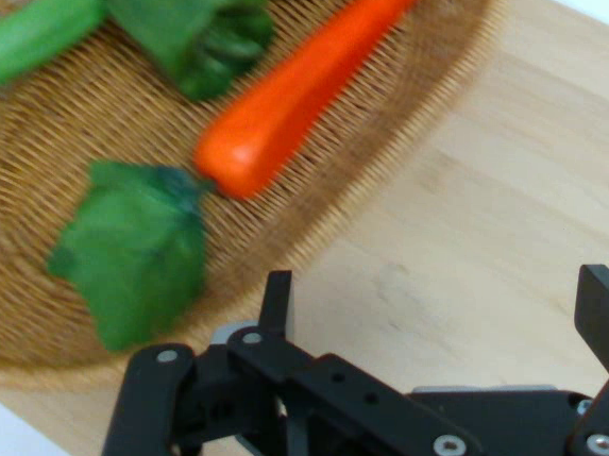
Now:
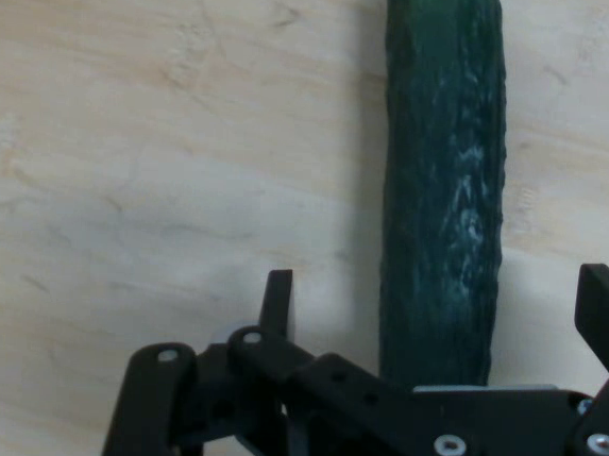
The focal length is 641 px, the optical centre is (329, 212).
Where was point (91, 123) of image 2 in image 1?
[496, 324]
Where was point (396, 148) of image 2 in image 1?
out of view
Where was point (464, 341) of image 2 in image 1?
out of view
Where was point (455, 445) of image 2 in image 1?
on the gripper
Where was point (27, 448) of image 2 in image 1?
out of view
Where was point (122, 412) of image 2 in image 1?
on the gripper
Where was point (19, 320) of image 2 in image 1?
hidden
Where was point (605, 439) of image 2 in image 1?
on the gripper
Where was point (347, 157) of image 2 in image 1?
out of view
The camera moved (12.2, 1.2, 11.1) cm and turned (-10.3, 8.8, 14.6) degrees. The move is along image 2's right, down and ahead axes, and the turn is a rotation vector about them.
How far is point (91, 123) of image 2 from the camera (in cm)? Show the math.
Same point in image 1: (496, 324)
Lens distortion: small
Without the rotation = (496, 324) rotated by (10.3, -8.8, -14.6) degrees = (401, 176)
Disparity in x = 401 - 91 = 310 px
Pixels from centre = 401 - 329 = 72 px
Depth = (focal length · move right - pixels from centre · move ahead) / disparity = (641 · 12.2 - 72 · 11.1) / 310 = (7820.2 - 799.2) / 310 = 7021 / 310 = 22.6 cm
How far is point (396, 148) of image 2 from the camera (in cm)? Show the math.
Same point in image 1: out of view, so can't triangulate
Estimated depth ≈ 20.3 cm
